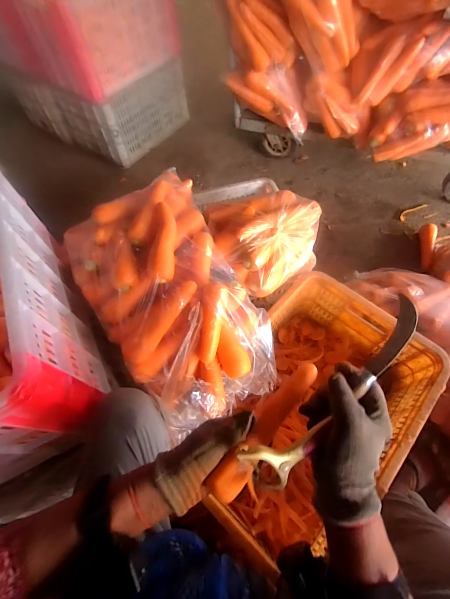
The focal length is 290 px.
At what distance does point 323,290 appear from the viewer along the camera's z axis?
73.6cm

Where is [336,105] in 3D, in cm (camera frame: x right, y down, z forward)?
(36.2, -63.4, 95.3)

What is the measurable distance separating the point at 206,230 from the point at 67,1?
86.7cm

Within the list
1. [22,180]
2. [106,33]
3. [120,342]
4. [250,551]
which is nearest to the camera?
[250,551]

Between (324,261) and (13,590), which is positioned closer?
(13,590)

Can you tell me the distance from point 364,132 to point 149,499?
1.21 m

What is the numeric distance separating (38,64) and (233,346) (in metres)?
1.36

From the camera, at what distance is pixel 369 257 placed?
3.532ft

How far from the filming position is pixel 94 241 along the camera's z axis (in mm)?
572

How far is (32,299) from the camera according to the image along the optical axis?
442mm

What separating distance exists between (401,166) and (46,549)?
1.69 m

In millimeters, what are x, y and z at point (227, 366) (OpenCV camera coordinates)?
(5, 131, 570)

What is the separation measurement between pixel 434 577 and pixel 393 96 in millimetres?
1138

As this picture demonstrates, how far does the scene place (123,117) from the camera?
3.973 ft

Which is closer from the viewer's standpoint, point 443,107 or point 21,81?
point 443,107

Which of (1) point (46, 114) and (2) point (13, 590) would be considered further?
(1) point (46, 114)

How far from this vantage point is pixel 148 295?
20.86 inches

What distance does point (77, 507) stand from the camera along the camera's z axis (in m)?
0.29

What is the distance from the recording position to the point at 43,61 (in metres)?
1.10

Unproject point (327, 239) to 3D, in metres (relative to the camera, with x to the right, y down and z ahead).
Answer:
(0.391, -0.231, 1.122)

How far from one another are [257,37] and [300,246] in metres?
0.71

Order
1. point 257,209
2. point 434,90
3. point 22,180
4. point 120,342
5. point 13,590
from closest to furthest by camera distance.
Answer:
point 13,590
point 120,342
point 257,209
point 434,90
point 22,180

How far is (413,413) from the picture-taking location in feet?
1.86
